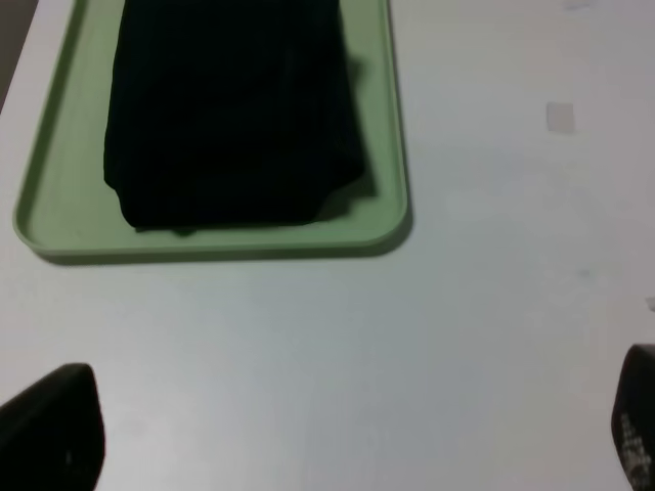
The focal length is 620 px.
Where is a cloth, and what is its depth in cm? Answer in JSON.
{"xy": [232, 122], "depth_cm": 39.3}
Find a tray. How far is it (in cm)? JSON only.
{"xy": [67, 217], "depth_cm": 43.6}
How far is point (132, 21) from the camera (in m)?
0.453
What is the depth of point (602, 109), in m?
0.477
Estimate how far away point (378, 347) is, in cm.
38.3
